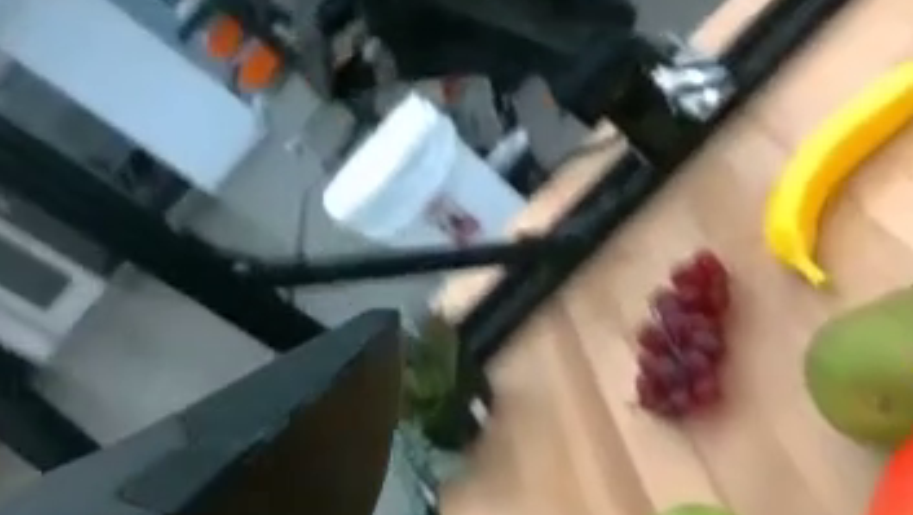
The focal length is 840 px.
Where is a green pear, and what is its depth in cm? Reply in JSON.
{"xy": [865, 361], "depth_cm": 41.1}
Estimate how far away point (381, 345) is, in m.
0.10
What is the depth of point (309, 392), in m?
0.08
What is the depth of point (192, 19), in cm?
248.9
